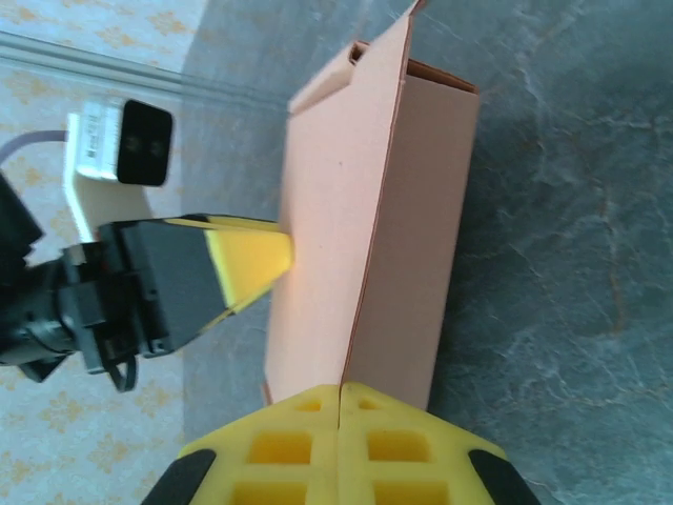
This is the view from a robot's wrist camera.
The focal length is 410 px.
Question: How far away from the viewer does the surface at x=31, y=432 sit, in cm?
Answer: It's 58.6 centimeters away.

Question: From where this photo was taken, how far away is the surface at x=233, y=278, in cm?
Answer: 17.8 centimeters from the camera.

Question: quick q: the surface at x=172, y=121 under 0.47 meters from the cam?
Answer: Yep.

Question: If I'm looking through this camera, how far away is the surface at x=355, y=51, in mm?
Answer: The depth is 115 millimeters.

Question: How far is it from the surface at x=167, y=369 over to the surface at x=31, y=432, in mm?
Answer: I get 195 millimeters.

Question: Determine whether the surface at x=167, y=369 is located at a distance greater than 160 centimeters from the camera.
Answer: Nope.

